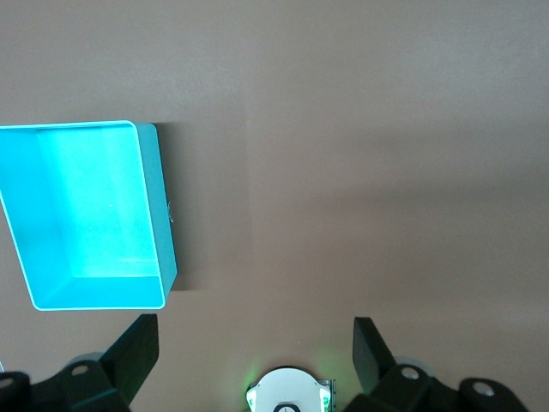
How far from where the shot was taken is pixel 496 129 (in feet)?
1.870

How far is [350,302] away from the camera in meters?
0.681

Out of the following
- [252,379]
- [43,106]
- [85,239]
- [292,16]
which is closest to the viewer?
[292,16]

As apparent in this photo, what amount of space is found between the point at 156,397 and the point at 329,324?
0.448 meters

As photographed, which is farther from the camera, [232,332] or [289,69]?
[232,332]

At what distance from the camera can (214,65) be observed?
0.553 m

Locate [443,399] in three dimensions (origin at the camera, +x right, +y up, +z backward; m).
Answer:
(0.051, -0.058, -0.100)

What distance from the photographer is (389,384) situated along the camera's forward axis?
3.95 inches

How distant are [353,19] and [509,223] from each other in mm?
466

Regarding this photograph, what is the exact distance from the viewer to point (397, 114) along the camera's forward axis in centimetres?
56.8

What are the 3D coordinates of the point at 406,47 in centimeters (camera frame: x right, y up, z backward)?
(21.0, 26.3, -53.6)

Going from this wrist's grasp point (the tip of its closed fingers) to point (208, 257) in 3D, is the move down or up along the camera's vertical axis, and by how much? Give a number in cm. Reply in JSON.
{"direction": "down", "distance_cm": 3.3}

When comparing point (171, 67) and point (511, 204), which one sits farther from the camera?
point (511, 204)

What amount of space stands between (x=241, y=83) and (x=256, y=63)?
0.042 m

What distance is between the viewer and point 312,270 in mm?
662

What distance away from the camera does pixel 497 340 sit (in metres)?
0.699

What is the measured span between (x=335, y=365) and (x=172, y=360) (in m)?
0.363

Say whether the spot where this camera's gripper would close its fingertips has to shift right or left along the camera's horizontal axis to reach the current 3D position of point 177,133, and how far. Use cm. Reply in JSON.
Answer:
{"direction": "left", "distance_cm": 16.6}

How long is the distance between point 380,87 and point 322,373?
603 mm

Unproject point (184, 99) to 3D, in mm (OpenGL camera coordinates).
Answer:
(-159, 189, -571)

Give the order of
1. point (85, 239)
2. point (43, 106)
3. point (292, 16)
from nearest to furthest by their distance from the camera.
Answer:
point (292, 16)
point (43, 106)
point (85, 239)

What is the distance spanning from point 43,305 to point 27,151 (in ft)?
0.931

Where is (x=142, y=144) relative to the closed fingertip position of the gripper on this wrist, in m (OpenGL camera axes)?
(-0.201, 0.164, -0.357)

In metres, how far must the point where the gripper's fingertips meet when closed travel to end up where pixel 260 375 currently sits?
0.659

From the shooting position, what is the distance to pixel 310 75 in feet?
1.816

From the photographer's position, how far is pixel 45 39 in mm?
549

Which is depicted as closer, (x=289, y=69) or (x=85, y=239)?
(x=289, y=69)
